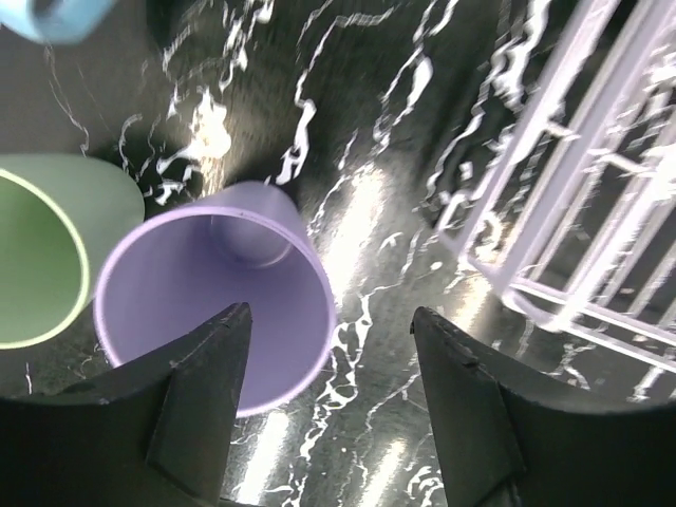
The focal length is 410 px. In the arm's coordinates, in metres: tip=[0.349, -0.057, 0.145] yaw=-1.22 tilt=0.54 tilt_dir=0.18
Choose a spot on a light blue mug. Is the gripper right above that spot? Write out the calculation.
Light blue mug: pixel (67, 21)
Going straight down, the gripper lands at: (333, 305)
Gap right in the image ≈ -0.106 m
Gap up in the image ≈ 0.101 m
Image right, in the arm's axes = (cos(yaw), sin(yaw)) = (cos(-1.22), sin(-1.22)) = (0.344, -0.939)
Image up, in the arm's axes = (-sin(yaw), cos(yaw)) = (0.939, 0.344)
Move = gap right * image right + gap up * image up = -0.106 * (0.344, -0.939) + 0.101 * (0.939, 0.344) = (0.058, 0.134) m
New position = tip + move = (0.349, -0.057) + (0.058, 0.134) = (0.407, 0.077) m
Distance to move = sqrt(0.058^2 + 0.134^2) = 0.146 m
Lined up (within 0.02 m)? 0.146 >= 0.02, so no
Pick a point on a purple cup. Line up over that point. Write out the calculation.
Purple cup: pixel (236, 245)
Going straight down, the gripper lands at: (333, 305)
Gap right in the image ≈ -0.054 m
Gap up in the image ≈ -0.016 m (as if seen from straight overhead; perspective puts the point's pixel above the landing spot)
Image right, in the arm's axes = (cos(yaw), sin(yaw)) = (cos(-1.22), sin(-1.22)) = (0.344, -0.939)
Image up, in the arm's axes = (-sin(yaw), cos(yaw)) = (0.939, 0.344)
Move = gap right * image right + gap up * image up = -0.054 * (0.344, -0.939) + (-0.016) * (0.939, 0.344) = (-0.034, 0.045) m
New position = tip + move = (0.349, -0.057) + (-0.034, 0.045) = (0.315, -0.012) m
Distance to move = sqrt((-0.034)^2 + 0.045^2) = 0.056 m
Already lined up (within 0.02 m)? 0.056 >= 0.02, so no
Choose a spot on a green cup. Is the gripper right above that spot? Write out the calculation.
Green cup: pixel (69, 206)
Going straight down, the gripper lands at: (333, 305)
Gap right in the image ≈ -0.102 m
Gap up in the image ≈ 0.032 m
Image right, in the arm's axes = (cos(yaw), sin(yaw)) = (cos(-1.22), sin(-1.22)) = (0.344, -0.939)
Image up, in the arm's axes = (-sin(yaw), cos(yaw)) = (0.939, 0.344)
Move = gap right * image right + gap up * image up = -0.102 * (0.344, -0.939) + 0.032 * (0.939, 0.344) = (-0.005, 0.107) m
New position = tip + move = (0.349, -0.057) + (-0.005, 0.107) = (0.344, 0.050) m
Distance to move = sqrt((-0.005)^2 + 0.107^2) = 0.107 m
Lined up (within 0.02 m)? 0.107 >= 0.02, so no
